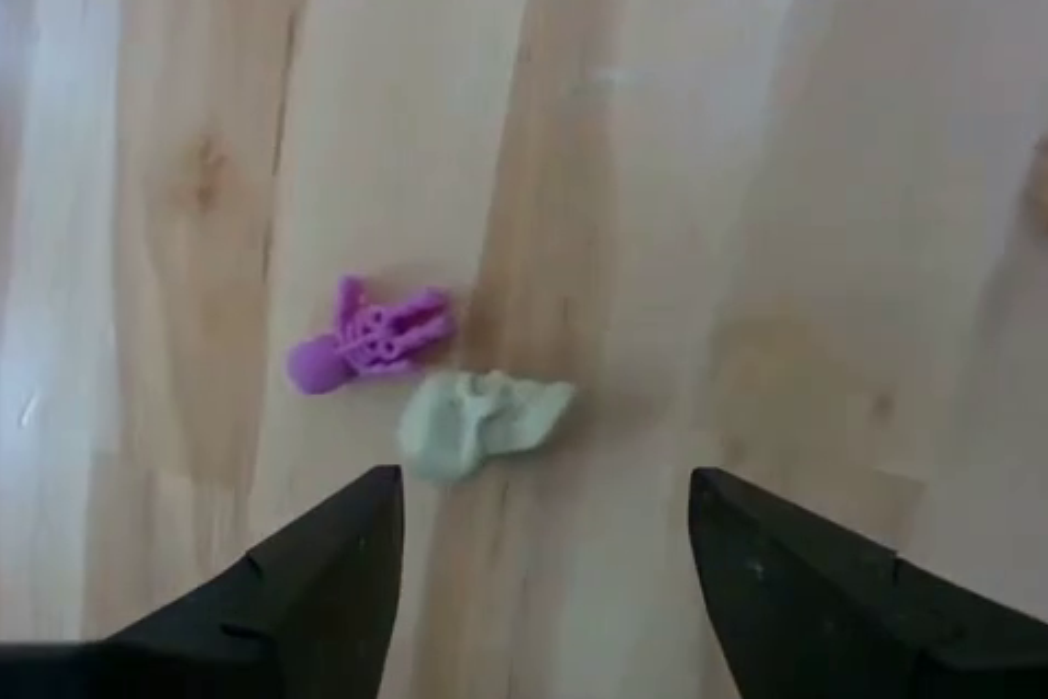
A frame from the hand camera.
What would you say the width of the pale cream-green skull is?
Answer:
1.7 centimetres
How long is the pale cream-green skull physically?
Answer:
3.0 centimetres
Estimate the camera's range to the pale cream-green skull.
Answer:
13.4 centimetres
